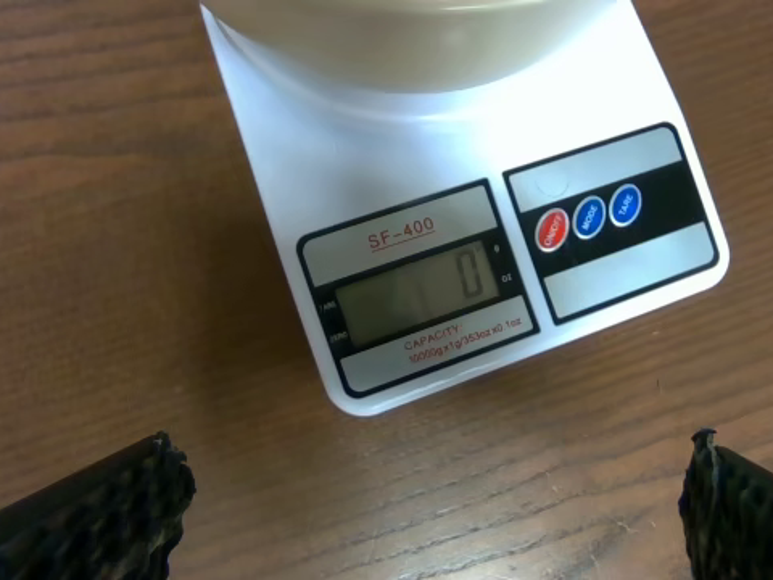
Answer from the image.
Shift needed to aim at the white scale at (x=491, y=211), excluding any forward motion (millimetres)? 18mm to the right, then 18mm up
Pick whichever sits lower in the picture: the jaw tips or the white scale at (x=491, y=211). the jaw tips
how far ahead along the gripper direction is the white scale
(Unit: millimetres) 100mm
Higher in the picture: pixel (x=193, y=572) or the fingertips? the fingertips
